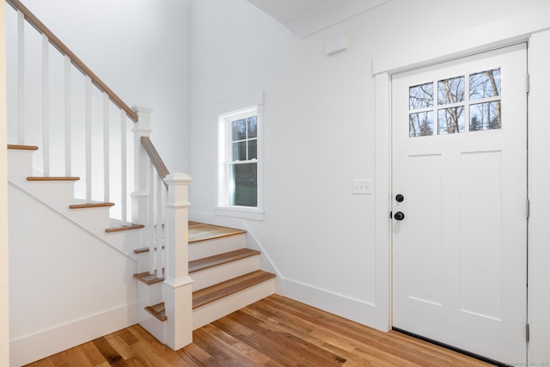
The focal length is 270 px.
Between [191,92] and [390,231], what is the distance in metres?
3.38

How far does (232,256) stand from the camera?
112 inches

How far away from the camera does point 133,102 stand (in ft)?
11.8

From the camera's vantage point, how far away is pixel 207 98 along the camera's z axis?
380cm

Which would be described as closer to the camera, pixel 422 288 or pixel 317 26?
pixel 422 288

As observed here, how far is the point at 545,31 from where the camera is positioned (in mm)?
1544

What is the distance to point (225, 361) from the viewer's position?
1783mm

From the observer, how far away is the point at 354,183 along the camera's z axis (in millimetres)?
2316

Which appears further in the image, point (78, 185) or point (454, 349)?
point (78, 185)

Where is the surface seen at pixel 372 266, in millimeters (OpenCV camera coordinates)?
(792, 677, 2225)

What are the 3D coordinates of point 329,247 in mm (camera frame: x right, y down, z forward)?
(498, 588, 2500)

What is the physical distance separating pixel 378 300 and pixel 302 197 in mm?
1105

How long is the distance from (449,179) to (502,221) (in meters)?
0.39

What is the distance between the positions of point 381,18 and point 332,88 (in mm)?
634

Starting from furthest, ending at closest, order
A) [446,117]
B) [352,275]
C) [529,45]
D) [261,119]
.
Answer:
[261,119], [352,275], [446,117], [529,45]

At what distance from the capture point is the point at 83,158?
323 centimetres

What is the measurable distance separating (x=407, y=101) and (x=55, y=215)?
2.65 meters

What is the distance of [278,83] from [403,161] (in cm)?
153

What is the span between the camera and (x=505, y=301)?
1722 mm

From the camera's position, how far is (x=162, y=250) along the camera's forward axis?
2.40 meters

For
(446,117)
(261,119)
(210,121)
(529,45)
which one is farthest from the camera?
(210,121)

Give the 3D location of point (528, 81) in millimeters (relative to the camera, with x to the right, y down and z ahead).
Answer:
(1508, -607, 1627)

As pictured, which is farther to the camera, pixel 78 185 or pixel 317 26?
pixel 78 185
